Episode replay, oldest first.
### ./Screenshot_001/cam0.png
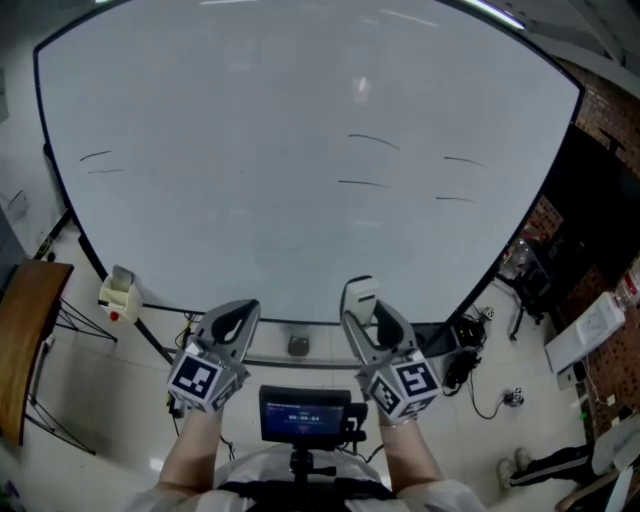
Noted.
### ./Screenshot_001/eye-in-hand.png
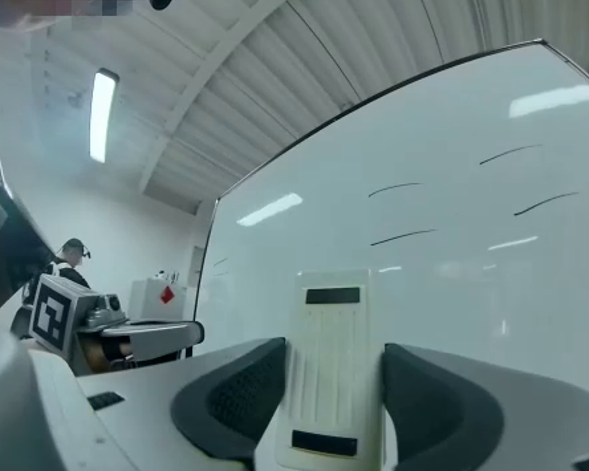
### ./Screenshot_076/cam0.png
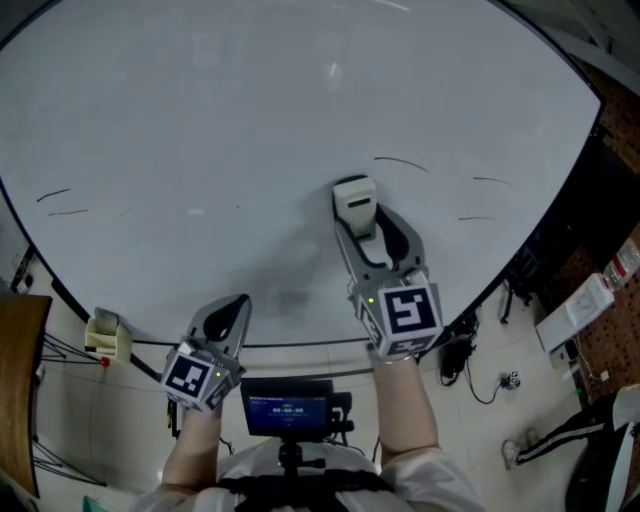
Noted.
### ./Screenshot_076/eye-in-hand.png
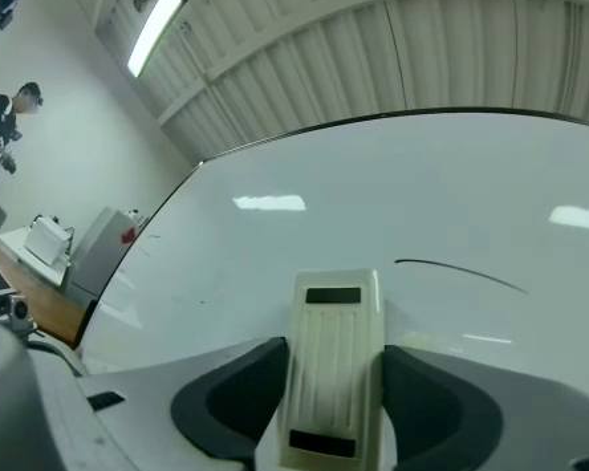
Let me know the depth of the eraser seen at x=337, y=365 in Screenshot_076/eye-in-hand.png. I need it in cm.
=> 8.0 cm.
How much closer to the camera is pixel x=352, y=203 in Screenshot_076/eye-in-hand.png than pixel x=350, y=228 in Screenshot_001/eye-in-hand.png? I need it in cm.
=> 13.3 cm.
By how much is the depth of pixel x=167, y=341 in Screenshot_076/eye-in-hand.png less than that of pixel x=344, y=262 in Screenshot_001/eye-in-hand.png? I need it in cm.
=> 10.2 cm.
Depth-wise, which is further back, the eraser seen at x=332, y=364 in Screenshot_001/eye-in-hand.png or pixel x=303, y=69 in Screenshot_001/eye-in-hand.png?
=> Pixel x=303, y=69 in Screenshot_001/eye-in-hand.png.
